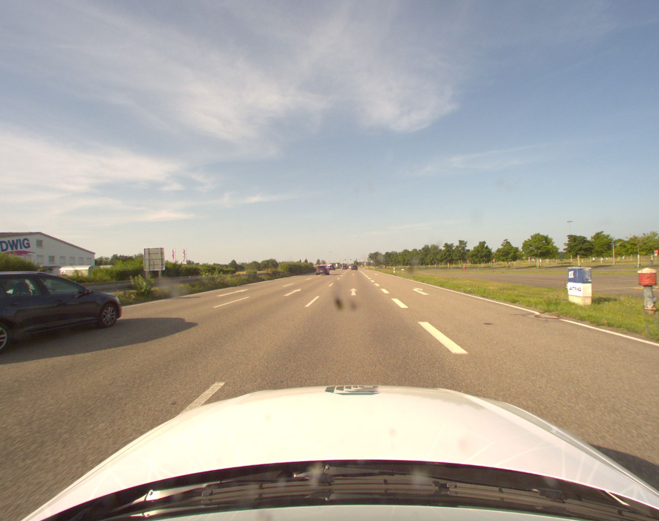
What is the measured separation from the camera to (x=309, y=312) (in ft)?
34.6

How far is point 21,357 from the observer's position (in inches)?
233

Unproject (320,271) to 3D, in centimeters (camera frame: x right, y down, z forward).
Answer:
(-119, 174, 5043)

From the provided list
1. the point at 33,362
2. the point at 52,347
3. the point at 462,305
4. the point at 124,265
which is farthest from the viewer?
the point at 124,265

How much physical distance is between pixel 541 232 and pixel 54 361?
74036mm

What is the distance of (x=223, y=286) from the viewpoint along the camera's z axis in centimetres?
2391

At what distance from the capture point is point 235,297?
16.3 meters

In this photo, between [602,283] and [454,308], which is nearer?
[454,308]

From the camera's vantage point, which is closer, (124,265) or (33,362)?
(33,362)

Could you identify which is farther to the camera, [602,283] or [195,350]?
[602,283]

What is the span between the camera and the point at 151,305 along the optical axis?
13337 millimetres

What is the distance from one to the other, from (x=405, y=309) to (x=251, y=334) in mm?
5504

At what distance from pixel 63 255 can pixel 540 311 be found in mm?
74942

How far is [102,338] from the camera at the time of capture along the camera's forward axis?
7331mm

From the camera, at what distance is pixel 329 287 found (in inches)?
892

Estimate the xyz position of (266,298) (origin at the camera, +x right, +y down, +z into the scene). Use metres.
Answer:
(-2.92, 1.79, 15.37)

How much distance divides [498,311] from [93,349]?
34.1 ft

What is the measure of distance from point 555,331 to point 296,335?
5763mm

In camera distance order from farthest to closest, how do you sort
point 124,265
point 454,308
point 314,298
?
point 124,265 > point 314,298 > point 454,308

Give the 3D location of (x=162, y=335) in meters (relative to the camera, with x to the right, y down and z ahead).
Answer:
(-3.79, 1.69, 7.60)

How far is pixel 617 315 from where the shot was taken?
877 centimetres

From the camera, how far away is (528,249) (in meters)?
63.9

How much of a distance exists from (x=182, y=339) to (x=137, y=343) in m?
0.82
